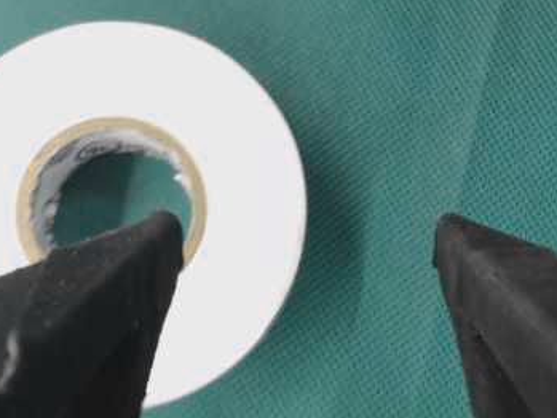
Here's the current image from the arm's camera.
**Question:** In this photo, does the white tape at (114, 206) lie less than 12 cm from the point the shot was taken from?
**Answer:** No.

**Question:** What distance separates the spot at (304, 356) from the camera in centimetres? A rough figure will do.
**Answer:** 21 cm.

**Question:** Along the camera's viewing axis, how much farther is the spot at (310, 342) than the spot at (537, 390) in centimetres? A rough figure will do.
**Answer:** 10 cm.

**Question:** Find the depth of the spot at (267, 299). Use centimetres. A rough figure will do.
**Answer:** 19 cm.

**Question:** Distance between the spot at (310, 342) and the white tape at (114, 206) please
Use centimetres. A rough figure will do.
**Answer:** 5 cm.

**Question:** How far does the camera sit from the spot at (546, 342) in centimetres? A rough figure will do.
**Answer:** 10 cm.

